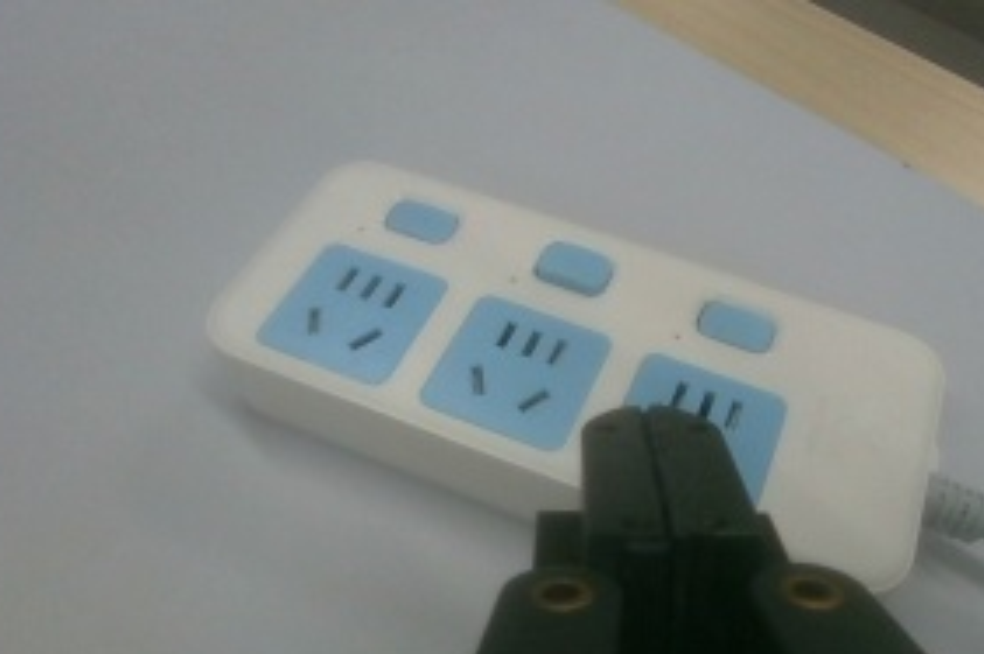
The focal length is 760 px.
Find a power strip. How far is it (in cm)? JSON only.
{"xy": [439, 323], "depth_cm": 17.9}
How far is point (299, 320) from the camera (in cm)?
17.7
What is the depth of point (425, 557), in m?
0.179
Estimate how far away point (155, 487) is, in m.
0.185
